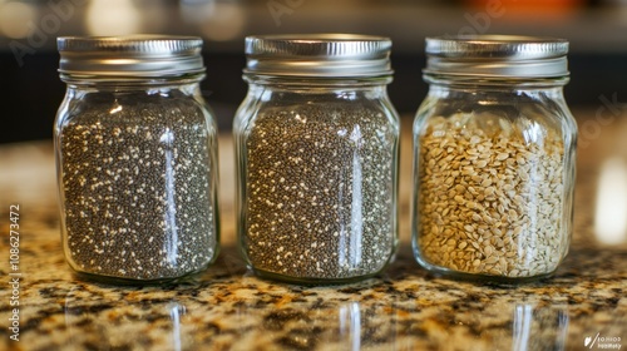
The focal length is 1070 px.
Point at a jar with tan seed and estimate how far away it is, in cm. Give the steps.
Location: (493, 158)
Endpoints: (490, 278), (498, 35)
Size in the image = sqrt((498 - 490)^2 + (278 - 35)^2) = 243 px
Physical size: about 12.2 cm
Distance = focal length * physical size / size in the image = 1070 * 12.2 / 243 = 53.7 cm
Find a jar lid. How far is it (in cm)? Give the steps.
Location: (319, 55)
Endpoints: (246, 54), (389, 57)
Size in the image = sqrt((389 - 246)^2 + (57 - 54)^2) = 143 px
Physical size: about 7.1 cm
Distance = focal length * physical size / size in the image = 1070 * 7.1 / 143 = 53.1 cm
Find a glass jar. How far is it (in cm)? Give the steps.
Location: (316, 157)
Endpoints: (316, 36), (316, 282)
Size in the image = 282 - 36 = 246 px
Physical size: about 12.2 cm
Distance = focal length * physical size / size in the image = 1070 * 12.2 / 246 = 53.1 cm
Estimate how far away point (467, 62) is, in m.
0.539
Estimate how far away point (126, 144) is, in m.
0.523
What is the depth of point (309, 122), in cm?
53.1
